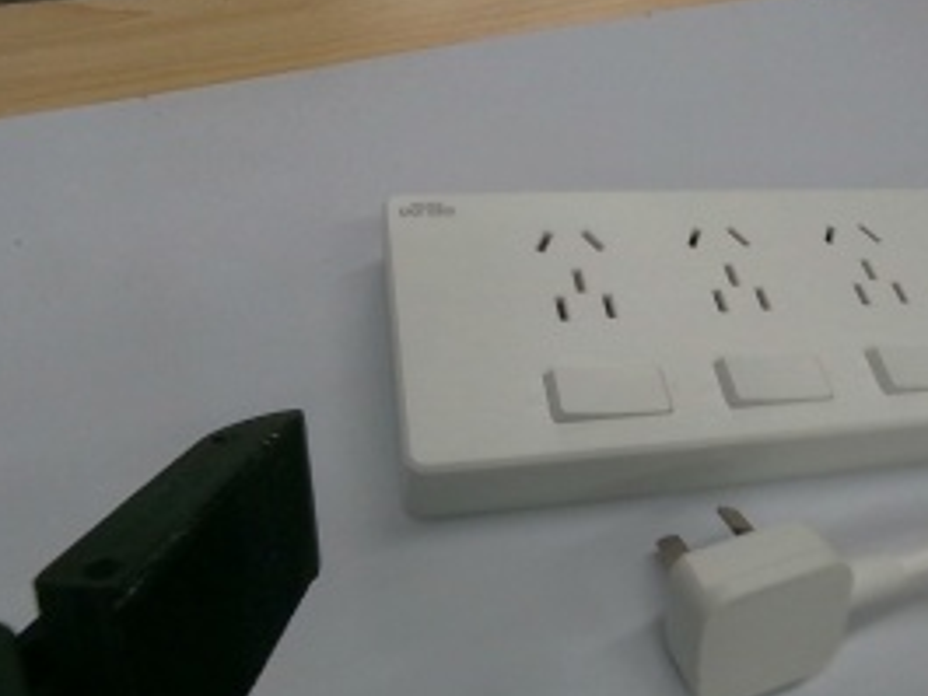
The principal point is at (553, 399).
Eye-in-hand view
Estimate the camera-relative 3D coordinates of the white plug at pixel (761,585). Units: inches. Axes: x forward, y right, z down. (5.9, 1.6, 1.4)
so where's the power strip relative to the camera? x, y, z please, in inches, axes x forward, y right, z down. (7.6, 1.1, -0.6)
